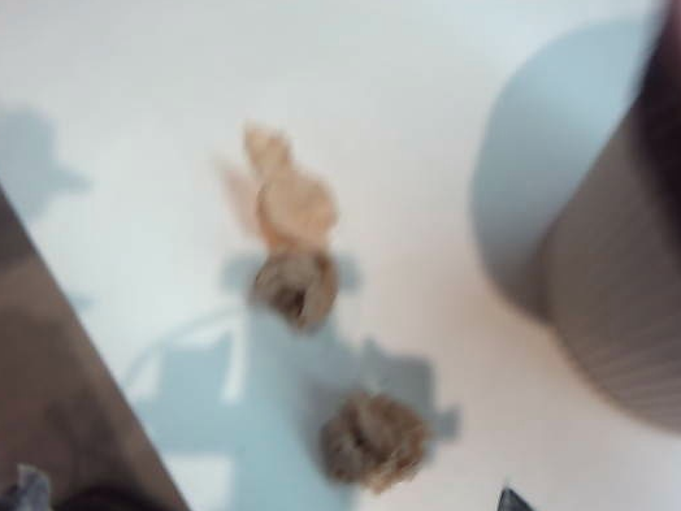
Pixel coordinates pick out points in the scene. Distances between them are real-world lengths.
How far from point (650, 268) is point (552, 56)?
285mm

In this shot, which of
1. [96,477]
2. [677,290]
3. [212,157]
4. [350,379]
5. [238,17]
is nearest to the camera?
[677,290]

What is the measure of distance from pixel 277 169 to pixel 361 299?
10.6 cm

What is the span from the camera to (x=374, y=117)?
0.458 metres

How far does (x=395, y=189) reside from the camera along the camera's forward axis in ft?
1.428

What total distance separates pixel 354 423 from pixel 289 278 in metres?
0.099

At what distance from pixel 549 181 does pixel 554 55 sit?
4.48 inches

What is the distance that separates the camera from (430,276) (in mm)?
410

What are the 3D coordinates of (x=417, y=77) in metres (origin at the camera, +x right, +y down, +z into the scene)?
(0.061, -0.141, 0.472)

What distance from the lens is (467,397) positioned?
380 millimetres

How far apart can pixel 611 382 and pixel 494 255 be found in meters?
0.110

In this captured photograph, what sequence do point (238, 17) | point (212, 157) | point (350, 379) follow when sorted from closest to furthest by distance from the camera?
1. point (350, 379)
2. point (212, 157)
3. point (238, 17)

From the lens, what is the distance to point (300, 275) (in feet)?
1.254

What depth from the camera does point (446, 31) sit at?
0.487 m

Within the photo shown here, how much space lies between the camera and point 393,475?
0.335m

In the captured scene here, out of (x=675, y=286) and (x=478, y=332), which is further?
(x=478, y=332)

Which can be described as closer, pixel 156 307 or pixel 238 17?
pixel 156 307

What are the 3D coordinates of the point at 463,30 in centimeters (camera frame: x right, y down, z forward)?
(10.0, -18.3, 48.7)

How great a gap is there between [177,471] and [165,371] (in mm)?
64

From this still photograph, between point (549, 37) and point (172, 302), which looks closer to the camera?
point (172, 302)

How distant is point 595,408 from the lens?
0.375 metres

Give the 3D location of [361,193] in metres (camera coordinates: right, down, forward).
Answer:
(0.016, -0.046, 0.435)

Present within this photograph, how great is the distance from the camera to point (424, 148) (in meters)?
0.448
